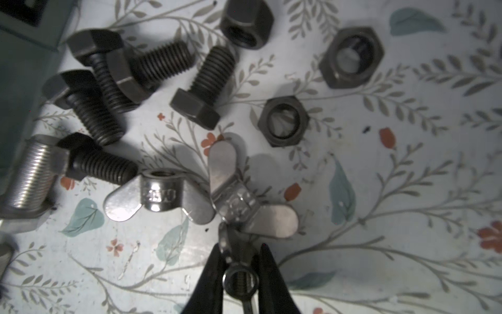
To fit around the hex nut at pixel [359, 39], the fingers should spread 2.1 cm.
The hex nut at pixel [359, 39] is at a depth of 7.3 cm.
